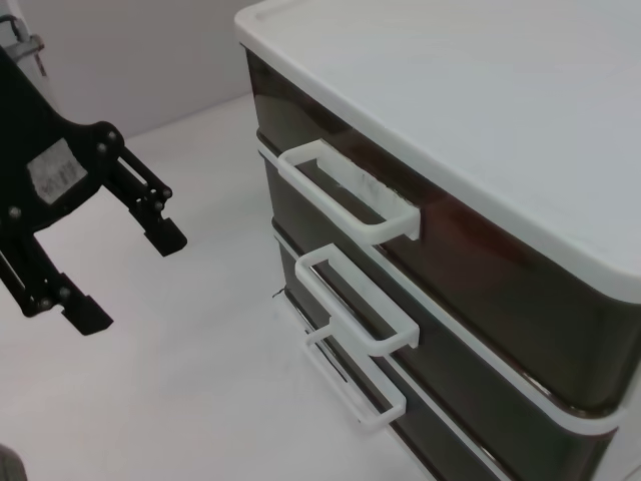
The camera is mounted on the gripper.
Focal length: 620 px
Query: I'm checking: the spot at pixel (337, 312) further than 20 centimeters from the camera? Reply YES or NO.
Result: YES
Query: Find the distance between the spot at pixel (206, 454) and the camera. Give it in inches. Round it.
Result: 20 inches
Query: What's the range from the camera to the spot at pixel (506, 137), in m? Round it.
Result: 0.30 meters
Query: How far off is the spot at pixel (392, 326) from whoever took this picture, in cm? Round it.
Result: 41 centimeters
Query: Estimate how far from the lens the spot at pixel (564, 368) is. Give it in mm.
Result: 283 millimeters
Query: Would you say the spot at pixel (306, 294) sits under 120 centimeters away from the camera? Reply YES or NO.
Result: YES
